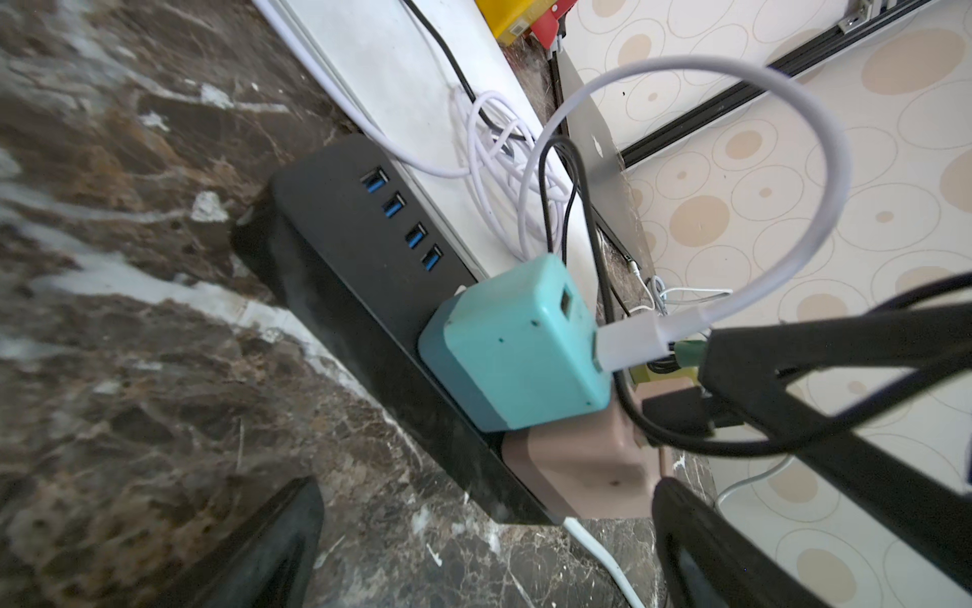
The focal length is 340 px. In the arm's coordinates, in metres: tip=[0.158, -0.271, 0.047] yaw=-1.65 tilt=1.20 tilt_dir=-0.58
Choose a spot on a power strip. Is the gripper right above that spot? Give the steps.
Power strip: at (337, 252)
Going straight down, the gripper lands at: (389, 497)
Gap right in the image ≈ -0.048 m
Gap up in the image ≈ 0.058 m
Image right, in the arm's axes = (cos(yaw), sin(yaw)) = (cos(-1.65), sin(-1.65)) = (-0.079, -0.997)
Image up, in the arm's axes = (-sin(yaw), cos(yaw)) = (0.997, -0.079)
Move = gap right × image right + gap up × image up = -0.048 × (-0.079, -0.997) + 0.058 × (0.997, -0.079) = (0.062, 0.043) m
Target = tip + move = (0.158, -0.271) + (0.062, 0.043) = (0.220, -0.228) m
Length of the move = √(0.062² + 0.043²) = 0.075 m
Lined up (within 0.02 m)? 0.075 ≥ 0.02, so no
